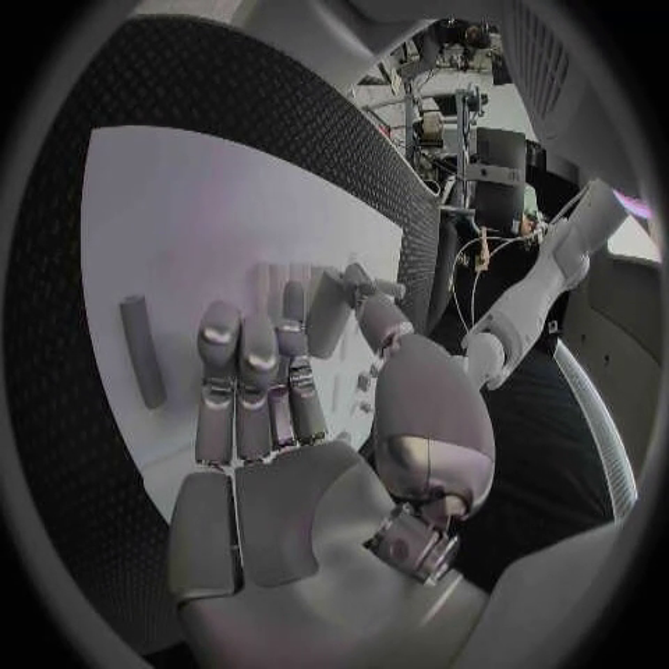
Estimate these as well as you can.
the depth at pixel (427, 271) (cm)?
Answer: About 51.3 centimeters.
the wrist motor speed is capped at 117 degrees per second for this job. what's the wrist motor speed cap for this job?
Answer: 117 degrees per second
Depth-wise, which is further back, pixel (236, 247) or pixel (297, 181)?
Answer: Pixel (297, 181).
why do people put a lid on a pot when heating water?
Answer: it keeps the heat in so the water boils faster.
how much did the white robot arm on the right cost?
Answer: i can't tell what it cost from a photo.
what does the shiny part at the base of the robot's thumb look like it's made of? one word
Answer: metal
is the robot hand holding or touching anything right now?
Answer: it seems to have a grey block between its thumb and fingers.
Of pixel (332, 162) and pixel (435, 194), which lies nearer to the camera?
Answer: Pixel (332, 162).
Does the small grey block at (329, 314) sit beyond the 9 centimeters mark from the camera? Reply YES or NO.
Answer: YES.
